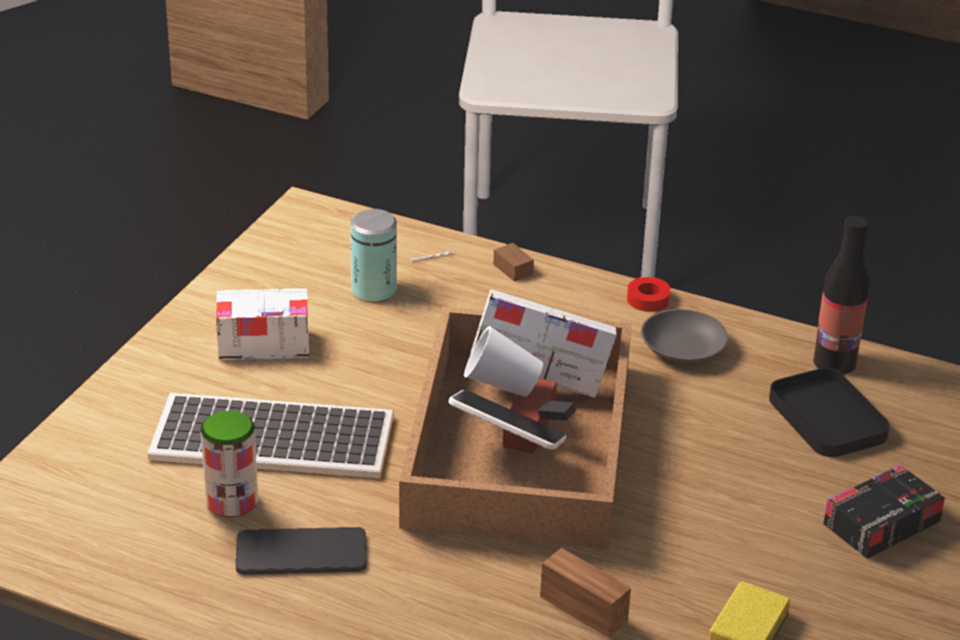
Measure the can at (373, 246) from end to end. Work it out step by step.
Physical span ≈ 13.3 cm
Opposite edges: (373, 209), (373, 301)
Apparent span = 301 − 209 = 92 px
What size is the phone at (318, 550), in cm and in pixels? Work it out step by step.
Physical span ≈ 15.6 cm
Opposite edges: (236, 552), (365, 549)
Apparent span = √((365 − 236)² + (552 − 549)²) = 129 px
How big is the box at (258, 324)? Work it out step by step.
Physical span ≈ 12.3 cm
Opposite edges: (216, 325), (307, 323)
Apparent span = √((307 − 216)² + (325 − 323)²) = 91 px
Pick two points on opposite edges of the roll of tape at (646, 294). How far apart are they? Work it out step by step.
Physical span ≈ 6.1 cm
Opposite edges: (627, 294), (669, 294)
Apparent span = 669 − 627 = 42 px
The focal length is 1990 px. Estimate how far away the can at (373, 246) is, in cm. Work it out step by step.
Depth = focal length × physical span ÷ apparent span = 1990 × 13.3 ÷ 92 = 287.7 cm
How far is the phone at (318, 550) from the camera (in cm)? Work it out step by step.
Depth = focal length × physical span ÷ apparent span = 1990 × 15.6 ÷ 129 = 240.7 cm
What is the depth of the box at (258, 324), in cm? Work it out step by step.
Depth = focal length × physical span ÷ apparent span = 1990 × 12.3 ÷ 91 = 269.0 cm
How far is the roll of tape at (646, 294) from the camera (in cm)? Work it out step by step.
Depth = focal length × physical span ÷ apparent span = 1990 × 6.1 ÷ 42 = 289.0 cm
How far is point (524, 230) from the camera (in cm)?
445.9
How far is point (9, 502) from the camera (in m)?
2.485
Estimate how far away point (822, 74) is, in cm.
510.9
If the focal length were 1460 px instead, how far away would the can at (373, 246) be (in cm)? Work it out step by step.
Depth = focal length × physical span ÷ apparent span = 1460 × 13.3 ÷ 92 = 211.1 cm
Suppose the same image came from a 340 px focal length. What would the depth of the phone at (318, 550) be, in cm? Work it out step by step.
Depth = focal length × physical span ÷ apparent span = 340 × 15.6 ÷ 129 = 41.1 cm
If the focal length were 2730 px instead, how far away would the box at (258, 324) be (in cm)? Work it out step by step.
Depth = focal length × physical span ÷ apparent span = 2730 × 12.3 ÷ 91 = 369.0 cm
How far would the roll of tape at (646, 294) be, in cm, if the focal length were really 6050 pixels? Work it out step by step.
Depth = focal length × physical span ÷ apparent span = 6050 × 6.1 ÷ 42 = 878.7 cm
